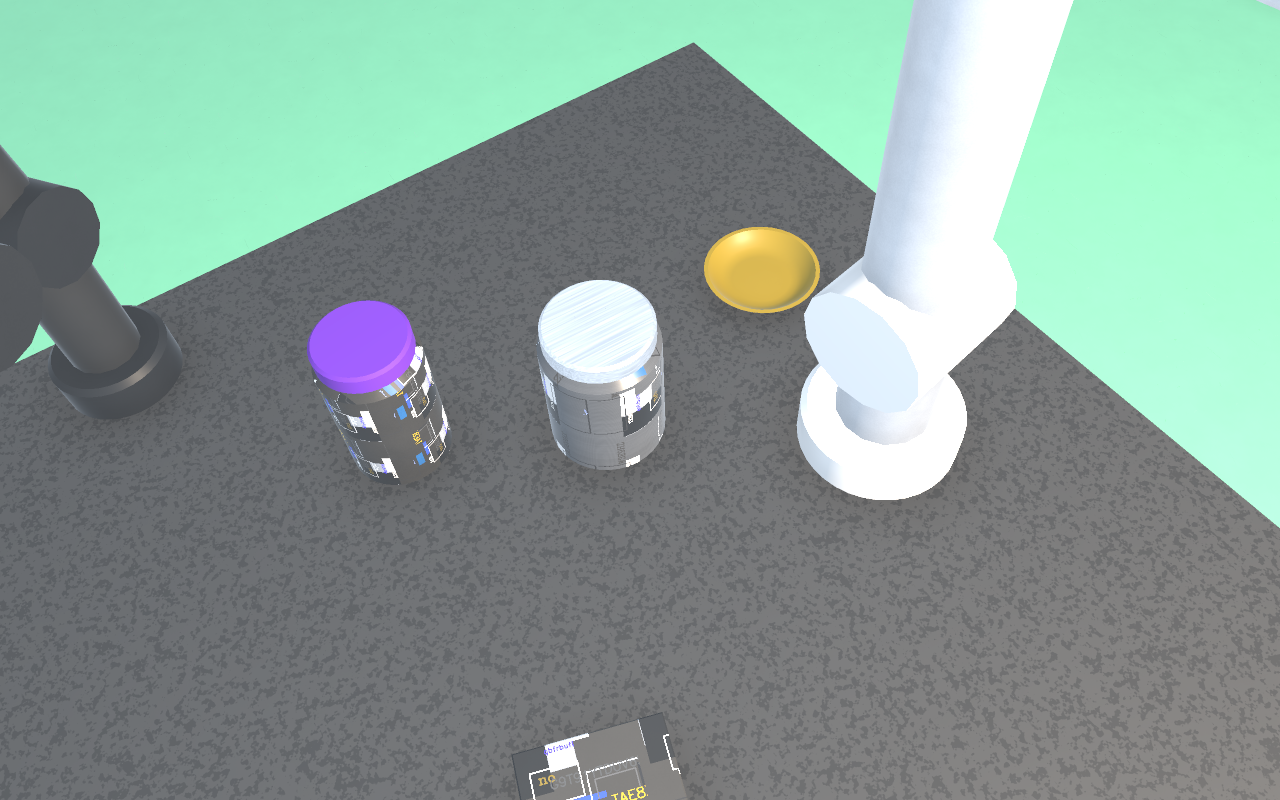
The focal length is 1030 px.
Operator: From where this photo was taken, how far away is the jar at (602,373)?
Robot: 597 mm
Operator: Estimate the camera's range to the bowl at (761,269).
Robot: 776 mm
Operator: how far apart the jar at (602,373) and the bowl at (761,269)
Robot: 228 mm
Operator: is the point at (1005,76) nearer to camera compared to the point at (395,388)
Write 1 for yes and 0 for no.
Robot: 1
Operator: What's the depth of the point at (1195,7) in this frame?
Robot: 1990 mm
